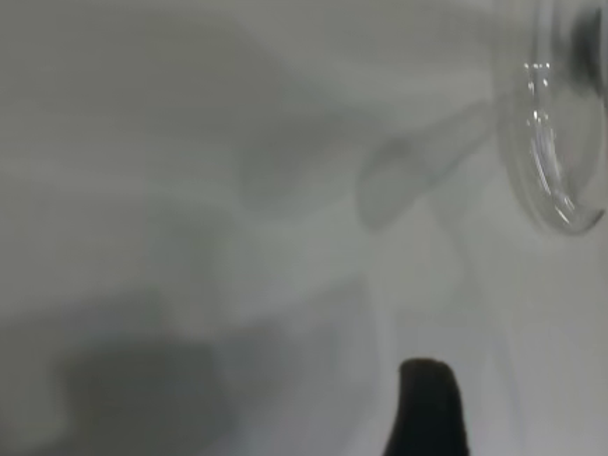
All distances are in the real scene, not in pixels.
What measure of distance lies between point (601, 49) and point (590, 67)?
0.013 m

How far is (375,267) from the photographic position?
16.7 centimetres

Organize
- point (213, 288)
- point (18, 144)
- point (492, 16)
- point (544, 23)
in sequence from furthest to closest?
point (544, 23)
point (492, 16)
point (213, 288)
point (18, 144)

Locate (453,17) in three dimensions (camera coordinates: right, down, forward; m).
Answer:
(0.033, -0.047, 0.190)

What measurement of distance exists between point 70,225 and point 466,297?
119 millimetres

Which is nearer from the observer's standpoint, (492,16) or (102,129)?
(102,129)

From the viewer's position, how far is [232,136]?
0.131 meters

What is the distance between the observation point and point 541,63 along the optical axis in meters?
0.234

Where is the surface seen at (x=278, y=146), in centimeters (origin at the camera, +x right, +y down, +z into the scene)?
(-0.4, -1.3, 14.0)

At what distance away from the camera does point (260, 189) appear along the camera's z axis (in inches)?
5.38

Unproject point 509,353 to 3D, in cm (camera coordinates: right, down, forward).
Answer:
(5.4, 3.3, 22.6)

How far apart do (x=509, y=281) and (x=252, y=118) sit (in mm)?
113

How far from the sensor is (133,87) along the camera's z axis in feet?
0.373

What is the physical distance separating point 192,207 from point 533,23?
0.139m

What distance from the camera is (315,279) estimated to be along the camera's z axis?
5.92 inches

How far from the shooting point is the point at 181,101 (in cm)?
12.1

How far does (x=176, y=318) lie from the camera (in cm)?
12.2

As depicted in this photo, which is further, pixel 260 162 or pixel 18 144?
pixel 260 162

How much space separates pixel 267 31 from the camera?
137mm

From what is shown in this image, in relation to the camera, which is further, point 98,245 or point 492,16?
point 492,16

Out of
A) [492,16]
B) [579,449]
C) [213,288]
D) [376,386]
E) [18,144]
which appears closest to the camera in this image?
[18,144]

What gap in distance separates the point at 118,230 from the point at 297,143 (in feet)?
0.137

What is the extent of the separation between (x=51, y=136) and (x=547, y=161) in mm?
170
